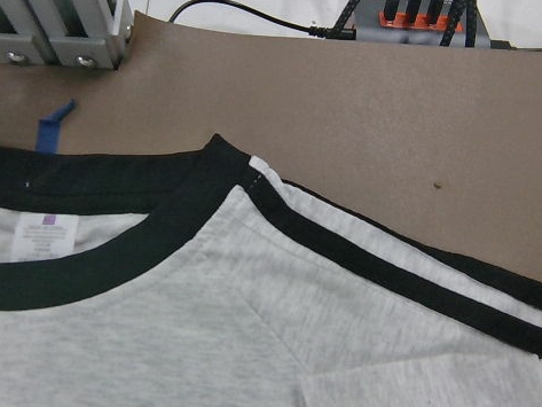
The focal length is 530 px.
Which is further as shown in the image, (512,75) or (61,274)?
(512,75)

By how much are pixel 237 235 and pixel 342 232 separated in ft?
0.151

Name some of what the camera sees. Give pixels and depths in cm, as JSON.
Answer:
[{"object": "black collar", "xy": [60, 269], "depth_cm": 22.5}]

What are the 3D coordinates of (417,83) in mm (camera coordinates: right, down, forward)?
(75, -62, 272)

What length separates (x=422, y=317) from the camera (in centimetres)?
22.8

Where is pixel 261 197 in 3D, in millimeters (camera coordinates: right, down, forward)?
(-4, -3, 238)

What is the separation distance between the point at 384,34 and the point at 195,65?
164 mm

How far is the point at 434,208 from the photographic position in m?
0.250

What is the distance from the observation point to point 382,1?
383 mm

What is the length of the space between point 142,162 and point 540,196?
0.189 meters

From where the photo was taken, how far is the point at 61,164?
23.9cm

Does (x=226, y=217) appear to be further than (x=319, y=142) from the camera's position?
No

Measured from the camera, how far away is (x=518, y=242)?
0.812 ft

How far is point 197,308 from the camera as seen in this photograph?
0.225 metres

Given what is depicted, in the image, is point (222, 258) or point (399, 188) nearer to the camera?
point (222, 258)

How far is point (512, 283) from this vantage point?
0.237m

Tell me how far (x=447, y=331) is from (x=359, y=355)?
39 mm

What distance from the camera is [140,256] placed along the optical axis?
0.752ft
